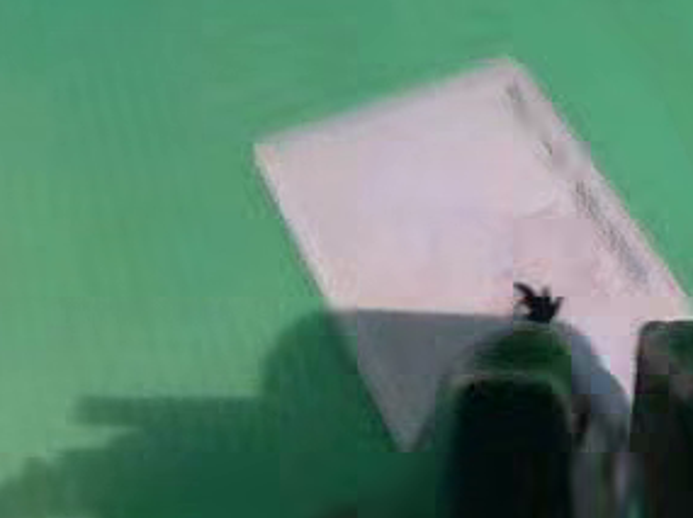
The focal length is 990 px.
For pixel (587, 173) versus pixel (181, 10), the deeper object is pixel (181, 10).
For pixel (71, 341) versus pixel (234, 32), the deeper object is pixel (234, 32).
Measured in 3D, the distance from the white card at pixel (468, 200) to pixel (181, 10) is 7.0 centimetres.
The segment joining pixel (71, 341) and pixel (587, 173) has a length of 8.7 centimetres.
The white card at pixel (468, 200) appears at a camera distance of 16.6 centimetres.
